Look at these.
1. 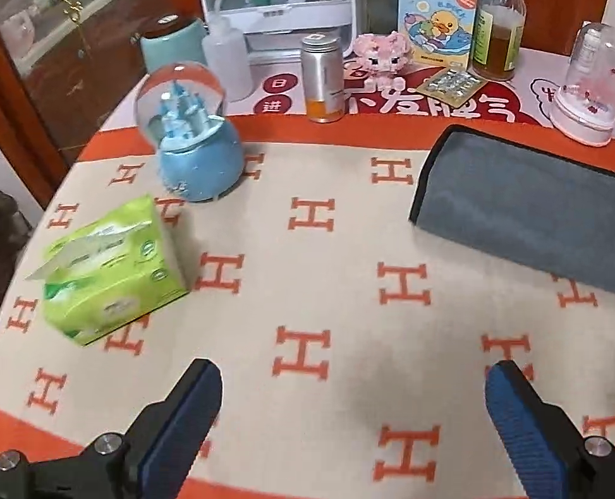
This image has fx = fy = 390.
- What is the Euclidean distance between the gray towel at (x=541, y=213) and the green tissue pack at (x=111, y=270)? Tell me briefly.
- That's roughly 42.4 cm.
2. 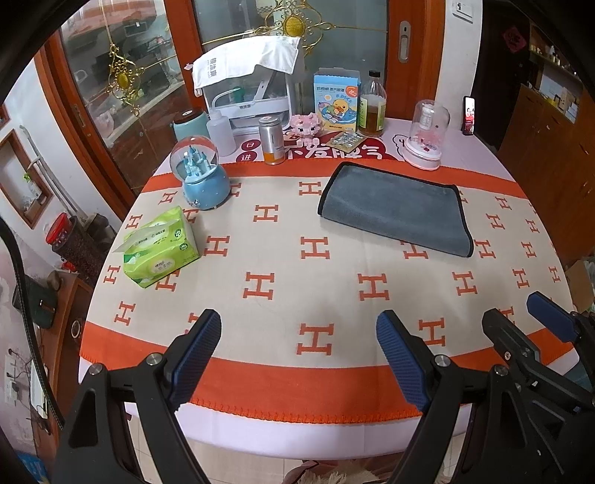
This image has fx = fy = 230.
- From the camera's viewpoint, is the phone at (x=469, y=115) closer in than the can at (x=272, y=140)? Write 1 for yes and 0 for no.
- 0
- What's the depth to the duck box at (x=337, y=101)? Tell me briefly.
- It's 52.4 cm away.
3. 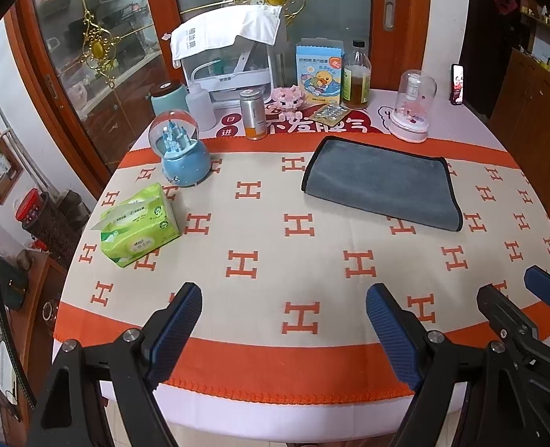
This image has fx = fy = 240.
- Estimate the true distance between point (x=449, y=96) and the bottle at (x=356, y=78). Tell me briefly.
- Close to 47.8 cm.
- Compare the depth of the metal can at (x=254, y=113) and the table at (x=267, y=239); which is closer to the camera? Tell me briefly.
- That's the table.
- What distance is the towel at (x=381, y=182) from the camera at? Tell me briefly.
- Looks like 41.1 cm.
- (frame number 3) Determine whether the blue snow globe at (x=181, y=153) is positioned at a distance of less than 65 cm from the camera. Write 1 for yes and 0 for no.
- 1
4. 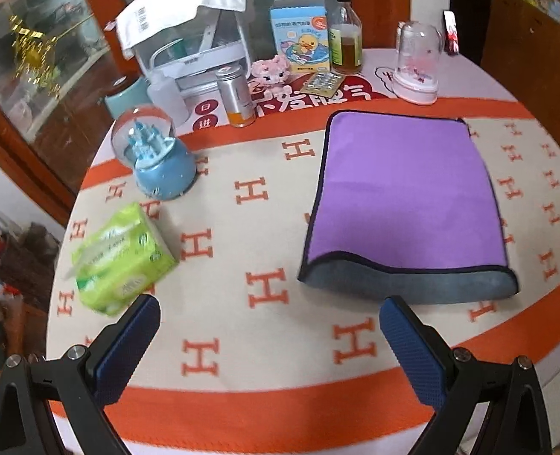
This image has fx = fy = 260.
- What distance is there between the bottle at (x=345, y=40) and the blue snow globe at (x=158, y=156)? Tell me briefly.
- They're about 45.7 cm apart.
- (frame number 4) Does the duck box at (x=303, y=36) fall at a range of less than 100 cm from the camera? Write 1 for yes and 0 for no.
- 1
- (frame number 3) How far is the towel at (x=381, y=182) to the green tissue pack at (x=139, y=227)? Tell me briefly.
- Estimated: 42.3 cm.
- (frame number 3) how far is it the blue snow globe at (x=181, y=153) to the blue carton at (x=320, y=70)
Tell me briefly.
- About 42.1 cm, straight-line.
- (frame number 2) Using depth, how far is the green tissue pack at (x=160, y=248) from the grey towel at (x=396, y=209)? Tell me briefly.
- Estimated: 42.3 cm.
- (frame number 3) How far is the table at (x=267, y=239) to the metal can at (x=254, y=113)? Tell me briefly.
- 28.4 cm or so.
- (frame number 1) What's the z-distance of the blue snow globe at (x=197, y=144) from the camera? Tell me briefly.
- Maybe 38.1 cm.
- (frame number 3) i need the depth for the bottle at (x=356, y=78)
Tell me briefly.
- Around 51.6 cm.
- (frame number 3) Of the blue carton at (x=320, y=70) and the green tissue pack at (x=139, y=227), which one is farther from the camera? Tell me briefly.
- The blue carton, by depth.
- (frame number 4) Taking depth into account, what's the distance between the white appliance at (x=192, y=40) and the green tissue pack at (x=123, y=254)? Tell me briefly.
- Approximately 47.9 cm.
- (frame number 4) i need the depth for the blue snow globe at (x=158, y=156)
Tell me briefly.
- 34.0 cm, roughly.
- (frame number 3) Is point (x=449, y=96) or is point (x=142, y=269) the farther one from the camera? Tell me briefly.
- That's point (x=449, y=96).
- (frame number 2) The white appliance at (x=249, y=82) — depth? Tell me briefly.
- The white appliance at (x=249, y=82) sits about 49.4 cm away.
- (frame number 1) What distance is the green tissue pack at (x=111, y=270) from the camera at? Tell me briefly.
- 31.2 cm.
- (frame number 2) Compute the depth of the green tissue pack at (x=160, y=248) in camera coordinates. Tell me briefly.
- Approximately 32.7 cm.
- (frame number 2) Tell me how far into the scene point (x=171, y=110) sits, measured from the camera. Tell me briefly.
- It's 101.9 cm away.
